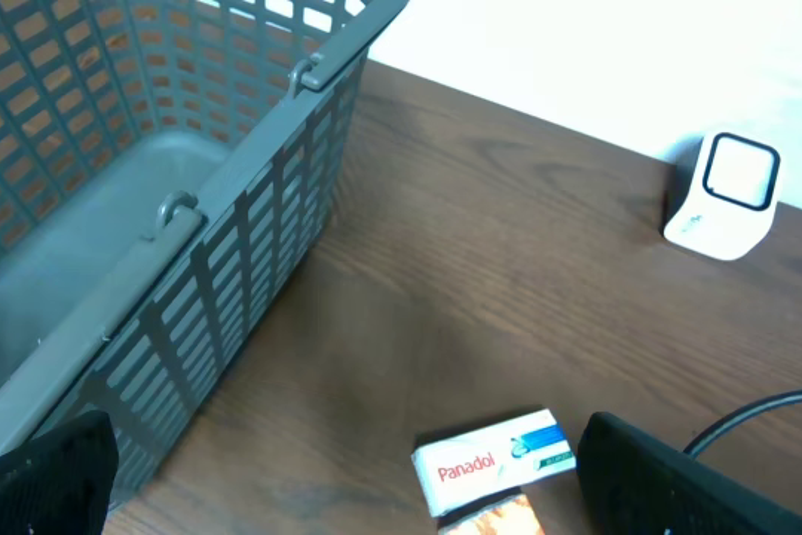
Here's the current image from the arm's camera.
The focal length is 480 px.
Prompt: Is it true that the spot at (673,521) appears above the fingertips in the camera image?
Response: No.

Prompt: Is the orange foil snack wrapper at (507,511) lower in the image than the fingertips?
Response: Yes.

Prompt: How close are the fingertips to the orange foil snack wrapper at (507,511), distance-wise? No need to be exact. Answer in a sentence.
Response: The straight-line distance between the gripper tips and the orange foil snack wrapper at (507,511) is 34 centimeters.

